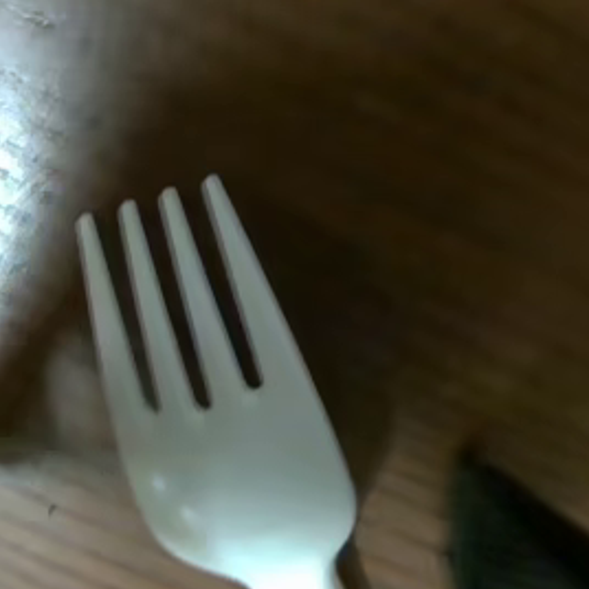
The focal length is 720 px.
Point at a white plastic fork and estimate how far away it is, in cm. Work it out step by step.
Location: (234, 464)
Endpoints: (123, 462), (317, 397)
Apparent size = √((317 - 123)² + (462 - 397)²) = 205 px
Real size ≈ 2.7 cm
Distance from the camera = focal length · real size / apparent size = 720 · 2.7 / 205 = 9.5 cm
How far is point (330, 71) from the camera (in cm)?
7.6
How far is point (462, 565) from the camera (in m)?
0.089
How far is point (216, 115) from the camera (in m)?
0.079
